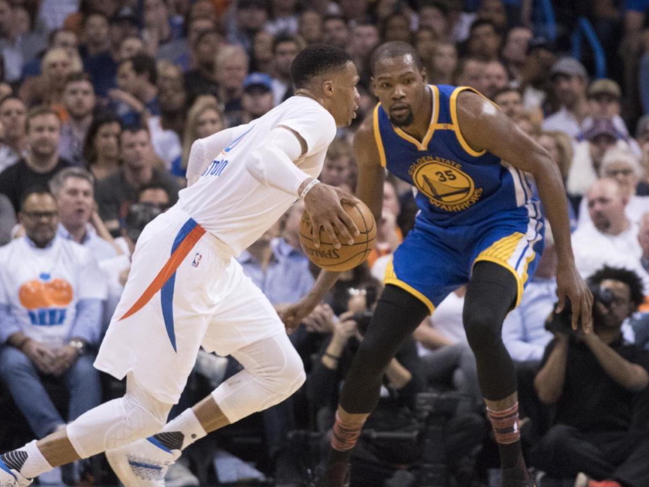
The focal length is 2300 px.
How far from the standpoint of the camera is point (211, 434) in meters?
14.8

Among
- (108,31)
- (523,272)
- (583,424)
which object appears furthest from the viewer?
(108,31)

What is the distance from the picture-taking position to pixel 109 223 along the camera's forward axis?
17.7 m

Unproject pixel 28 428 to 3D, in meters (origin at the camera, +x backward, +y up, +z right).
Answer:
(-15.06, -1.21, -1.93)

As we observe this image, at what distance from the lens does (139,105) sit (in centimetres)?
2058

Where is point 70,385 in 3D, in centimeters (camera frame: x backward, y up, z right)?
(-1458, -90, -161)

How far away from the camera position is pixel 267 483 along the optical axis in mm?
14535

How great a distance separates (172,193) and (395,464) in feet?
12.9

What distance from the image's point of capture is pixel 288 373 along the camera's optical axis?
1041 centimetres

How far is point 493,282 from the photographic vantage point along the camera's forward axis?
10588mm

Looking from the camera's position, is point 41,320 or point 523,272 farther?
point 41,320

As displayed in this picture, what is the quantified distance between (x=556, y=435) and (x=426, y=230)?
280 cm

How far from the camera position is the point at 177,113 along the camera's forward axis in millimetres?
20371

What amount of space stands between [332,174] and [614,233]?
2244 millimetres

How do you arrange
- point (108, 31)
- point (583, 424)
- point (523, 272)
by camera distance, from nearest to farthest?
1. point (523, 272)
2. point (583, 424)
3. point (108, 31)

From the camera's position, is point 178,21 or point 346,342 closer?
point 346,342

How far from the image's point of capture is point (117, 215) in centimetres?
1787

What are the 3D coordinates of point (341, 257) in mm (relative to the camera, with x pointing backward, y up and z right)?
(-9726, -59, 74)

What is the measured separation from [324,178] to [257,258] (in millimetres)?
2054

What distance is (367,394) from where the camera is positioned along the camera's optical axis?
1110cm

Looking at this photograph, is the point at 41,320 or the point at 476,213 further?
the point at 41,320

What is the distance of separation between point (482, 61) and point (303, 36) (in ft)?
5.84

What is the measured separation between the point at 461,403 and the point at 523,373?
44 cm
